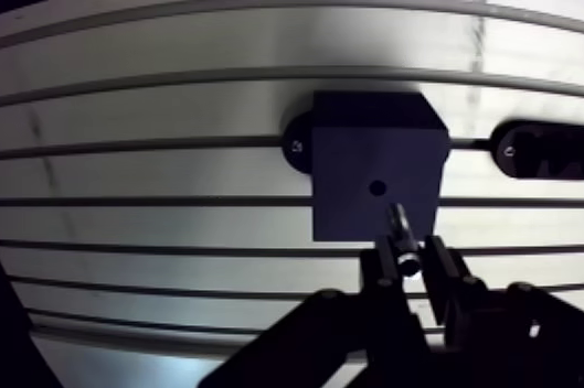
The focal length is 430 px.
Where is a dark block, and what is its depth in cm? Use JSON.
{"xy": [381, 136], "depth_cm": 22.4}
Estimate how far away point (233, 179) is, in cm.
31.5
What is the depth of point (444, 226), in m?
0.338
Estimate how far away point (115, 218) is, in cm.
33.3
